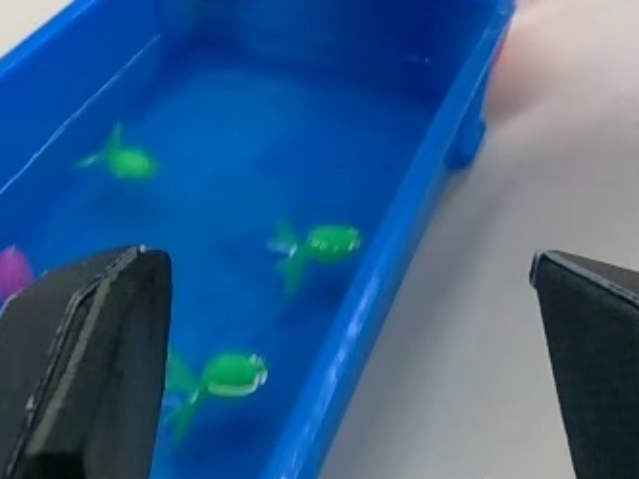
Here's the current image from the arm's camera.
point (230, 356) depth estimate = 11 in
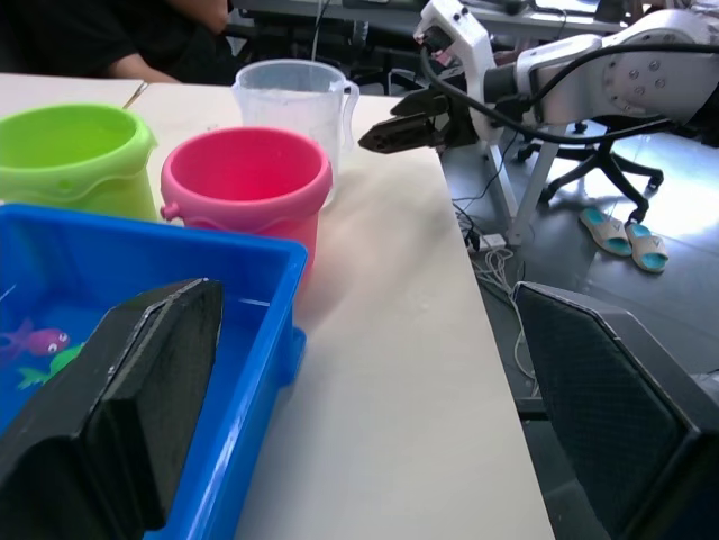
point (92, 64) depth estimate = 34 in
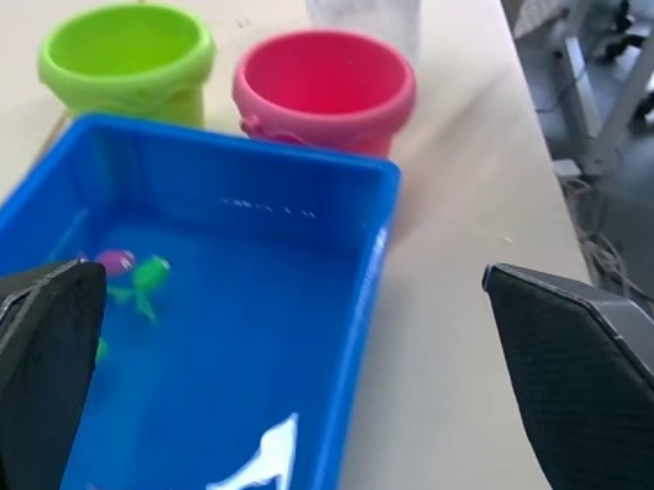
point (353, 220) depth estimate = 13 in
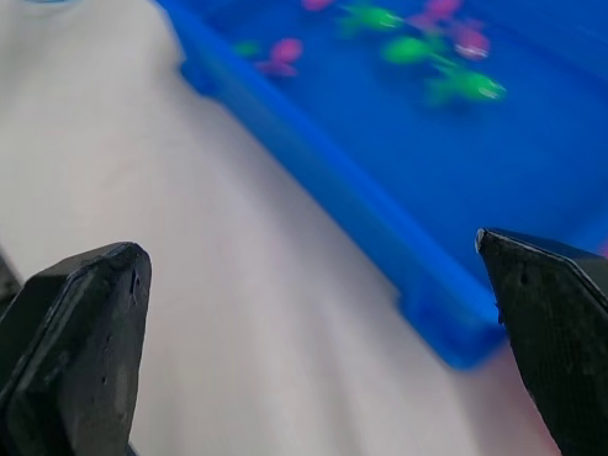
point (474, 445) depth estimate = 8 in
